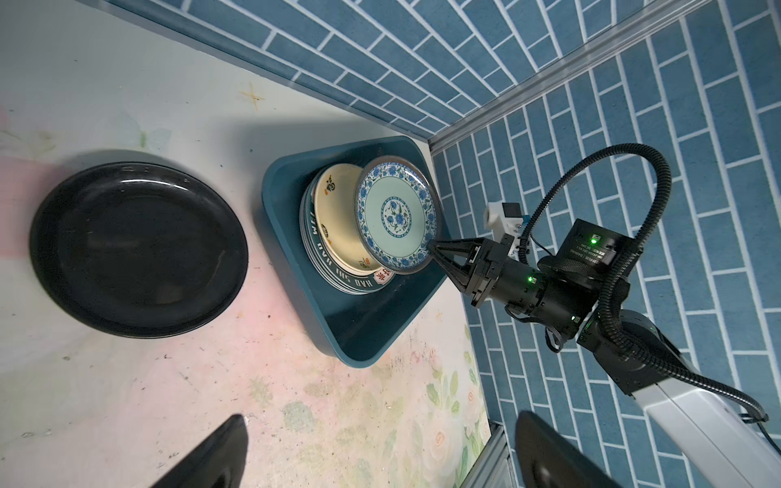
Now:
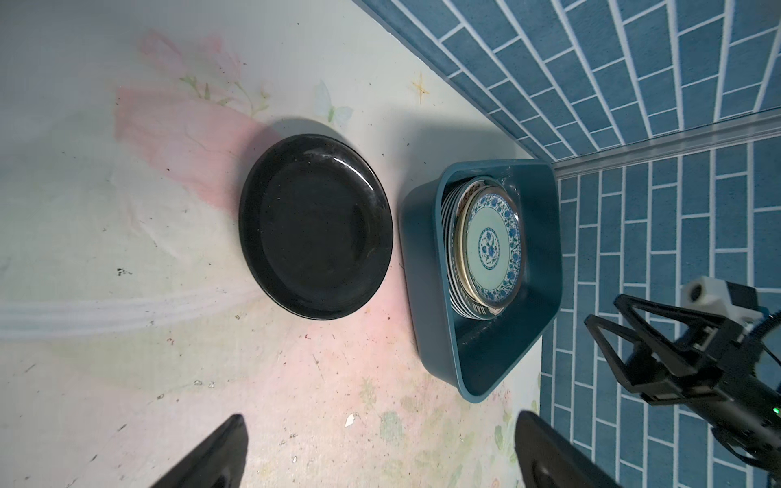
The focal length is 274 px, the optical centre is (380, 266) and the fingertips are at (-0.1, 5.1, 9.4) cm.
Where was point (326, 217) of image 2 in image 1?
[158, 238]
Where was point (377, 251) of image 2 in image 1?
[229, 256]
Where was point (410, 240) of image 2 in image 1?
[270, 239]
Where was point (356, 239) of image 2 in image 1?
[206, 252]
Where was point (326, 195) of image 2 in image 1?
[151, 217]
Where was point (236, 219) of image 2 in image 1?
[31, 264]
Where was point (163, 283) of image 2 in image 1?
out of view
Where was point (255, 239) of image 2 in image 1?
[62, 277]
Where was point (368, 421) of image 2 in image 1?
[267, 418]
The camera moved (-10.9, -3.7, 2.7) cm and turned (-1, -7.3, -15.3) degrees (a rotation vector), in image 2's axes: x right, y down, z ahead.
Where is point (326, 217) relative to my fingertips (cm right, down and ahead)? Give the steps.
Match in image 1: (158, 238)
Lens distortion: small
With the camera's turn undone = (158, 238) rotated by (1, 7.3, 15.3) degrees = (224, 187)
Disparity in x = 224 - 326 = -102 px
Pixels from centre = 224 - 380 = -156 px
Depth = (focal length * move right - pixels from centre * move ahead) / disparity = (274 * (-10.9) - (-156) * 2.7) / (-102) = (-2986.6 - (-421.2)) / (-102) = -2565.4 / (-102) = 25.2 cm
Right of the camera ~ -4.9 cm
Down from the camera ~ -4.2 cm
Offset = (right, down, depth) - fingertips = (-4.9, -4.2, 25.2) - (-0.1, 5.1, 9.4) = (-4.8, -9.3, 15.8) cm
Would closing now pinch that exact spot? no
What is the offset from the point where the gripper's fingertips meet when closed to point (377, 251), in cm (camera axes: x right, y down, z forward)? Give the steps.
Match in image 1: (229, 256)
Lens distortion: small
With the camera's turn undone = (229, 256) rotated by (1, 7.3, 15.3) degrees = (279, 219)
Disparity in x = 279 - 377 = -98 px
Pixels from centre = 279 - 380 = -101 px
Depth = (focal length * move right - pixels from centre * move ahead) / disparity = (274 * (-10.9) - (-101) * 2.7) / (-98) = (-2986.6 - (-272.7)) / (-98) = -2713.9 / (-98) = 27.7 cm
Right of the camera = (x - centre x) * depth / focal length = (377 - 380) * 27.7 / 274 = -0.3 cm
Down from the camera = (y - centre y) * depth / focal length = (251 - 266) * 27.7 / 274 = -1.5 cm
Offset = (right, down, depth) - fingertips = (-0.3, -1.5, 27.7) - (-0.1, 5.1, 9.4) = (-0.2, -6.6, 18.3) cm
Would closing now pinch that exact spot? no
